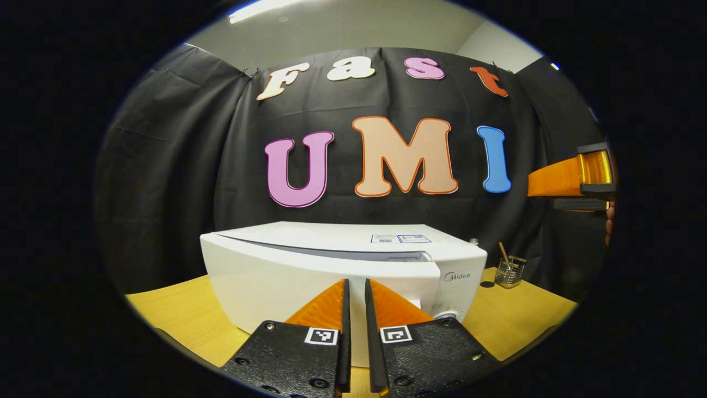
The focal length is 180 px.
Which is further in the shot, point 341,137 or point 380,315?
point 341,137

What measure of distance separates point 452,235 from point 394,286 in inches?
18.75

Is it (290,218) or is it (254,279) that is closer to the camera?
(254,279)

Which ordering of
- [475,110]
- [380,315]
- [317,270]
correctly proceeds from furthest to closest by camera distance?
1. [475,110]
2. [317,270]
3. [380,315]

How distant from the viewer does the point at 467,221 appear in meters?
0.501

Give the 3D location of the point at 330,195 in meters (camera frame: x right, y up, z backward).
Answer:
(-0.074, 0.023, -0.571)

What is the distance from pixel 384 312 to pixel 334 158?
53.6cm

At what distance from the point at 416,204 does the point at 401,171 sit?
123mm

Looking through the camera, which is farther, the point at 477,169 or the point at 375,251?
the point at 477,169

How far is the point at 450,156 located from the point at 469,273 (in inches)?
18.67

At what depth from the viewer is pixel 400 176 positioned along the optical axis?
512 mm

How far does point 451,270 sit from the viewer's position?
0.496 ft

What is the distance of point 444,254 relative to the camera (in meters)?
0.163

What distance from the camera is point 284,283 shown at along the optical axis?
14.6cm

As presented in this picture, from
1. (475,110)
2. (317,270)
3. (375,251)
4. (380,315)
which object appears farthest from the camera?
(475,110)

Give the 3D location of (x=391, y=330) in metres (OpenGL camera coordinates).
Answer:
(0.019, -0.071, -0.063)

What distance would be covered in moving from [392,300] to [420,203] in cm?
45.6

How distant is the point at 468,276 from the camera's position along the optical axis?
5.80 inches

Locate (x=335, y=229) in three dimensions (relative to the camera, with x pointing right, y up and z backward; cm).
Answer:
(-3.6, -6.4, -36.6)

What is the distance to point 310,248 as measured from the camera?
202 millimetres

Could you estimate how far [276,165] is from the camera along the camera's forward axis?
0.631 meters

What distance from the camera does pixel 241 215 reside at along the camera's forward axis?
0.663 metres
